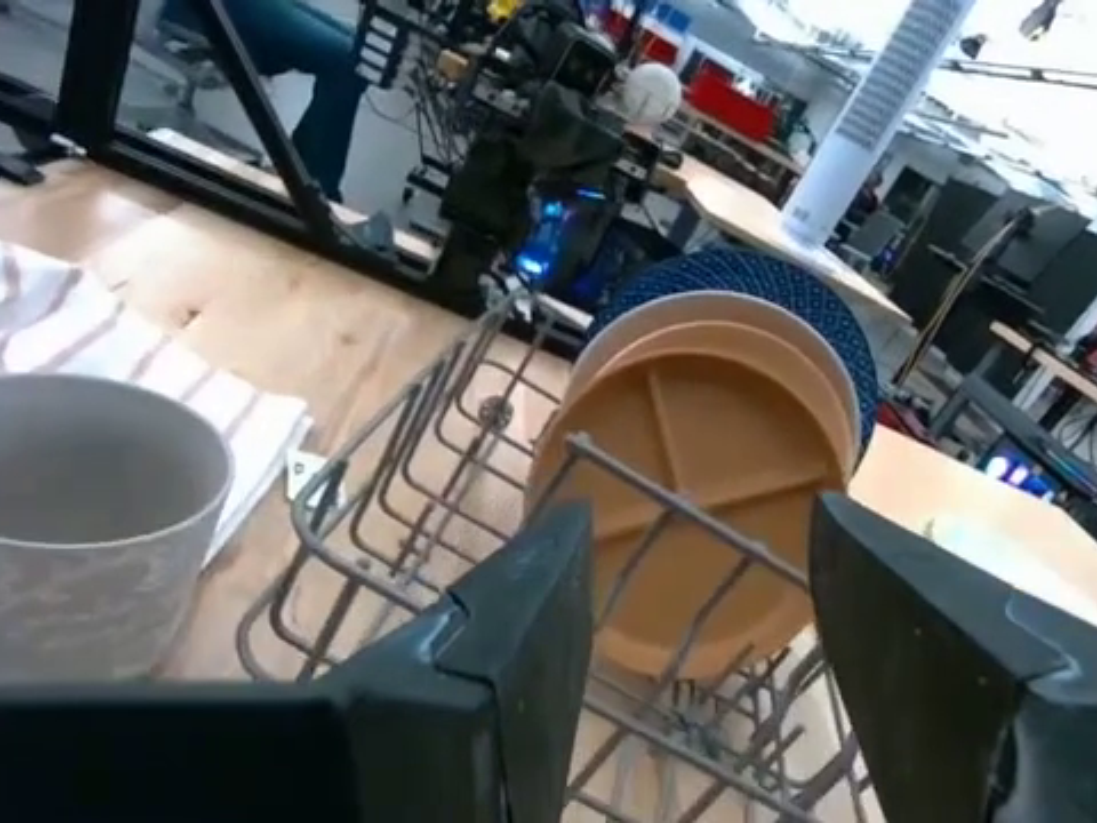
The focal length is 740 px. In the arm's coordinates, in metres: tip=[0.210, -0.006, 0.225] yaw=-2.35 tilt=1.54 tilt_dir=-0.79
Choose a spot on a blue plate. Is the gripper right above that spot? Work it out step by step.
Blue plate: pixel (791, 298)
Spot straight below the gripper: below the image
Gap right in the image ≈ 0.122 m
Gap up in the image ≈ 0.396 m
Image right, in the arm's axes = (cos(yaw), sin(yaw)) = (cos(-2.35), sin(-2.35)) = (-0.703, -0.711)
Image up, in the arm's axes = (-sin(yaw), cos(yaw)) = (0.711, -0.703)
Move = gap right × image right + gap up × image up = 0.122 × (-0.703, -0.711) + 0.396 × (0.711, -0.703) = (0.196, -0.365) m
New position = tip + move = (0.210, -0.006) + (0.196, -0.365) = (0.406, -0.371) m
Length of the move = √(0.196² + (-0.365)²) = 0.414 m
Lined up (within 0.02 m)? 0.414 ≥ 0.02, so no
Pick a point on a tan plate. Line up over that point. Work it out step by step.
Tan plate: pixel (716, 494)
Spot straight below the gripper: below the image
Gap right in the image ≈ 0.112 m
Gap up in the image ≈ 0.291 m
Image right, in the arm's axes = (cos(yaw), sin(yaw)) = (cos(-2.35), sin(-2.35)) = (-0.703, -0.711)
Image up, in the arm's axes = (-sin(yaw), cos(yaw)) = (0.711, -0.703)
Move = gap right × image right + gap up × image up = 0.112 × (-0.703, -0.711) + 0.291 × (0.711, -0.703) = (0.128, -0.284) m
New position = tip + move = (0.210, -0.006) + (0.128, -0.284) = (0.338, -0.290) m
Length of the move = √(0.128² + (-0.284)²) = 0.312 m
Lined up to begin with (within 0.02 m)? 0.312 ≥ 0.02, so no
